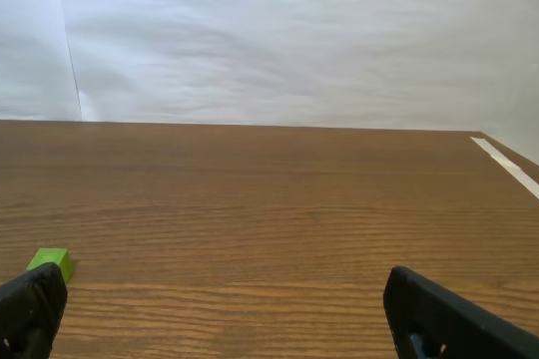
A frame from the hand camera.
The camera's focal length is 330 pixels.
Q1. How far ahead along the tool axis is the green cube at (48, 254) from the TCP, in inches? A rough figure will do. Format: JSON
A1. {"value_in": 6}

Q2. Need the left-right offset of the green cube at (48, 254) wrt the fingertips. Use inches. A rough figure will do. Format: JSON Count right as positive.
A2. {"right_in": -7}

